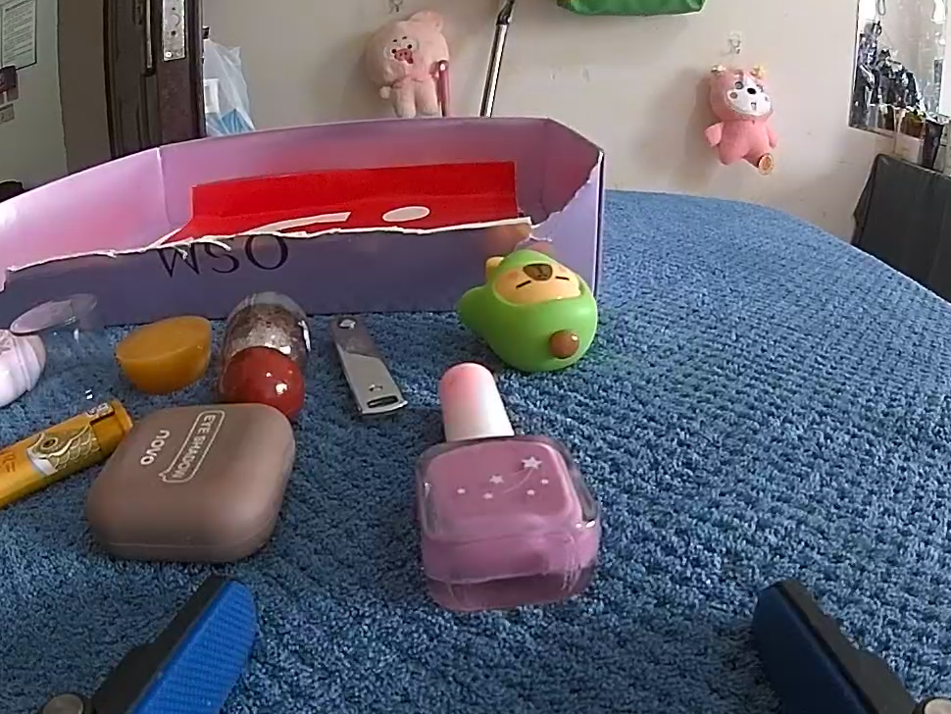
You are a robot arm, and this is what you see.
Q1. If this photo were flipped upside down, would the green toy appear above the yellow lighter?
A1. no

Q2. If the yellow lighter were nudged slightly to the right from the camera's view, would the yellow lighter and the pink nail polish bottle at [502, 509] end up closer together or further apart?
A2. closer together

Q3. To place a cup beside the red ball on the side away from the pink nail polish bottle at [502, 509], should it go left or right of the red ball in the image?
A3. left

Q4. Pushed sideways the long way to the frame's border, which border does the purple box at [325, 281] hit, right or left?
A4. right

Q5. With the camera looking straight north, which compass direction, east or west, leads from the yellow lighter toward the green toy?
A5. east

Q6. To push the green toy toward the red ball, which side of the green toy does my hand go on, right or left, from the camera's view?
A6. right

